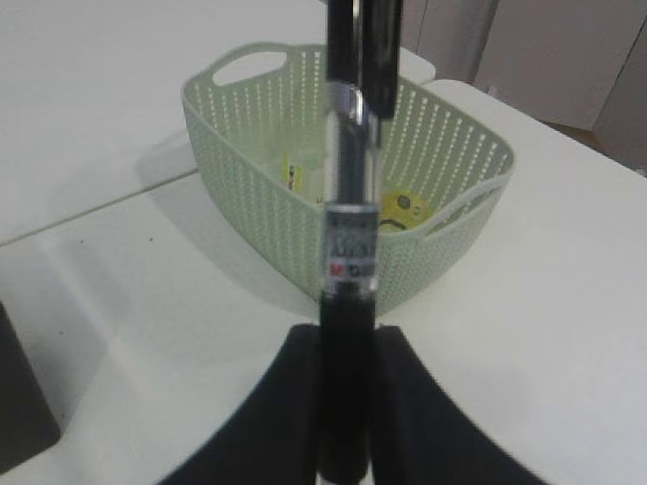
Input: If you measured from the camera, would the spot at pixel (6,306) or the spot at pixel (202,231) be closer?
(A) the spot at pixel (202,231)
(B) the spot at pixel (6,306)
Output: B
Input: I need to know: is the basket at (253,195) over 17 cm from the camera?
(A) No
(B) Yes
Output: B
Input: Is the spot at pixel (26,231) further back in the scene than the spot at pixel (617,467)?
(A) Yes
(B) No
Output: A
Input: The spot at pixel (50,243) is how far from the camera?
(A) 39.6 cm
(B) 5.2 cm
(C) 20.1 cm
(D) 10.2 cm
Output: A
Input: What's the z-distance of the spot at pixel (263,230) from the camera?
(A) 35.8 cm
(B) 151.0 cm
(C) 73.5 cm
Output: A
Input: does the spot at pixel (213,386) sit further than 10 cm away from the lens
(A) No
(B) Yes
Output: B
